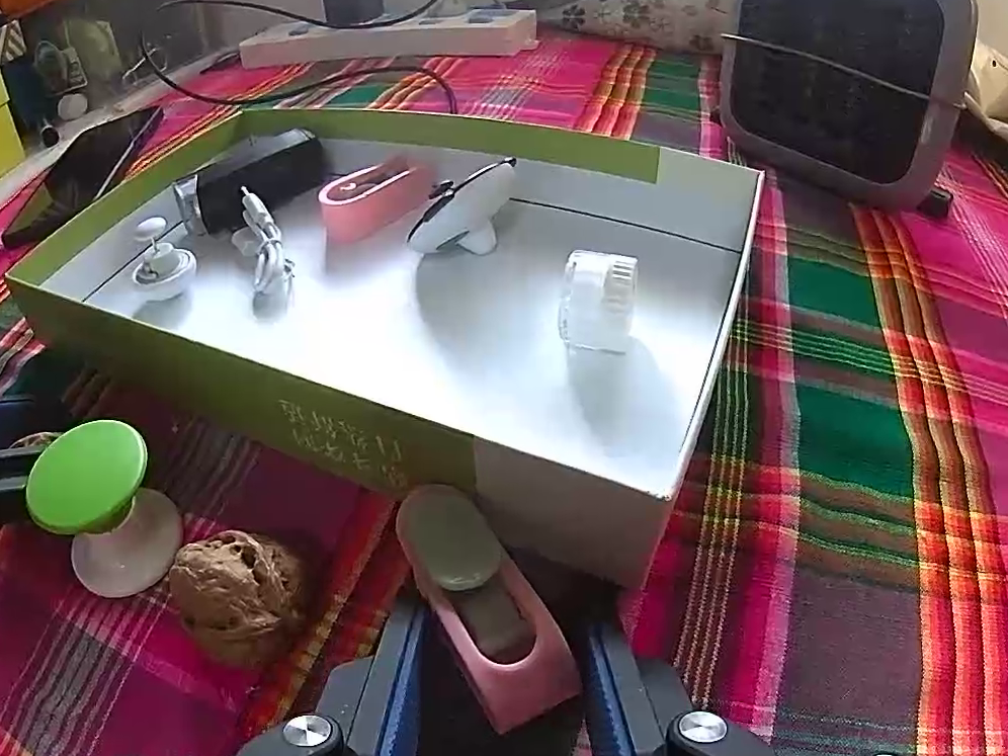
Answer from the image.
Input: Please compare the pink clip at 361,203 and the plaid cloth and say which is nearer to the camera.
[a] the pink clip
[b] the plaid cloth
Output: b
Input: Camera distance of the pink-and-mint clip at 513,655?
[a] 2.2in
[b] 4.2in
Output: b
Input: I'm about to grab the pink-and-mint clip at 513,655. How wide is it?
Output: 0.7in.
Input: What is the direct line distance between the pink clip at 361,203 and the pink-and-mint clip at 513,655?
[a] 6.9in
[b] 4.2in
Output: a
